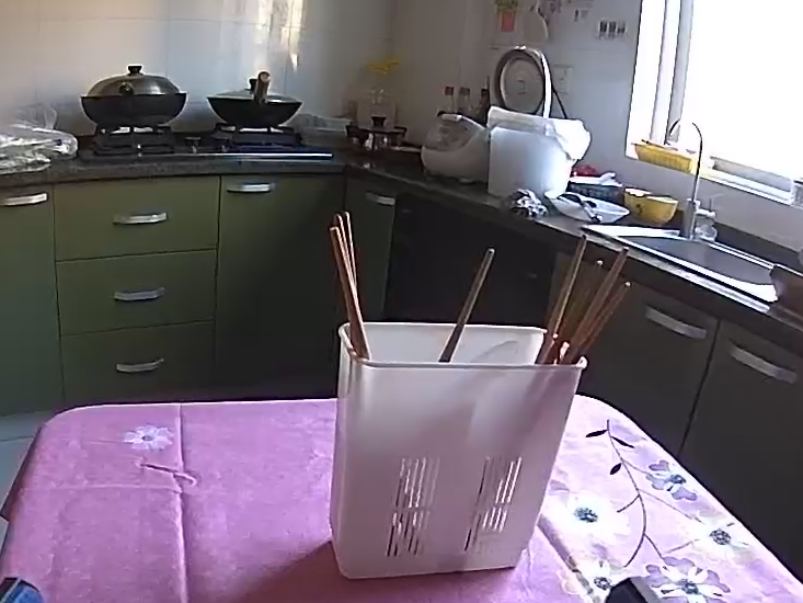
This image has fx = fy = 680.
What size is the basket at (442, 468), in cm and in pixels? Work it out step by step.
True span ≈ 15.7 cm
Edge pixels: (449, 570), (462, 334)
Span in the image = √((462 - 449)² + (570 - 334)²) = 236 px
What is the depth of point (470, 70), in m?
2.094
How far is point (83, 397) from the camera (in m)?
1.951
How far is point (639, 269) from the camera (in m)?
1.094
